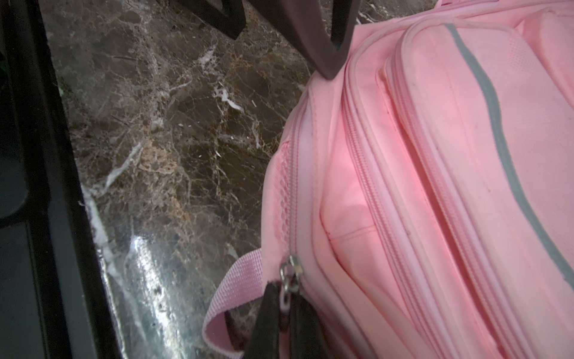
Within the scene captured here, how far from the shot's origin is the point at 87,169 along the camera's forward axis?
130 millimetres

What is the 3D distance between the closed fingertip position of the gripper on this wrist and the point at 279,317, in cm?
2.2

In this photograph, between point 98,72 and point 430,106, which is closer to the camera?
point 430,106

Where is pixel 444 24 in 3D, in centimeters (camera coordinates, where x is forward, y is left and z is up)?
(12.1, -9.7, 8.7)

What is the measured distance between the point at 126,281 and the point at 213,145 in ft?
0.308

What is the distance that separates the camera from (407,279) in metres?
0.083

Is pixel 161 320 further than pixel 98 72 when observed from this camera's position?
No

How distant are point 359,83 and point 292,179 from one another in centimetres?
6.1

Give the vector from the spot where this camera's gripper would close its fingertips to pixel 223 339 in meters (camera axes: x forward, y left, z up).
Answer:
(0.014, 0.034, -0.030)

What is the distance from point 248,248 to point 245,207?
0.084 feet

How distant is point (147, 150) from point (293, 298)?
0.437ft

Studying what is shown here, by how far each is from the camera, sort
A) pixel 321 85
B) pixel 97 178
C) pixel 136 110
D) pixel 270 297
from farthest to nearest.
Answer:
pixel 136 110, pixel 97 178, pixel 321 85, pixel 270 297

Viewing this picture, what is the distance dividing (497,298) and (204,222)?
0.145 metres

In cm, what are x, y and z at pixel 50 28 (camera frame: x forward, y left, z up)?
(16.4, 19.2, 11.5)

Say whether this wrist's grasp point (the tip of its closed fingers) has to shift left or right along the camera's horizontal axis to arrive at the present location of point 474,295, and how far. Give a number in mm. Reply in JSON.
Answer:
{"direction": "right", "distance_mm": 75}

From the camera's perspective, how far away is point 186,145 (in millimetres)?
148

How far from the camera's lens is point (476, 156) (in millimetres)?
102

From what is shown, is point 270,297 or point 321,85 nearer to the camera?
point 270,297

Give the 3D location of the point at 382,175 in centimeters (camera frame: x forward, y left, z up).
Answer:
(9.4, -4.5, 0.2)

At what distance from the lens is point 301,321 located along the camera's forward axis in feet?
0.225

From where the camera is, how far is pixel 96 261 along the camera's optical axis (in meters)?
0.113

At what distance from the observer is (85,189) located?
12.5 cm

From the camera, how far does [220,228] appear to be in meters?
0.131

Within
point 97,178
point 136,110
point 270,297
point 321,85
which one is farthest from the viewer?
point 136,110

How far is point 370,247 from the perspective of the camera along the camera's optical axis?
0.091 m

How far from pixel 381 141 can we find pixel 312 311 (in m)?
0.077

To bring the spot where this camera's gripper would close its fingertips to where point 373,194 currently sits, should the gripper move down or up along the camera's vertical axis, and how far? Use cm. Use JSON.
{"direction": "up", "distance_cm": 4.4}
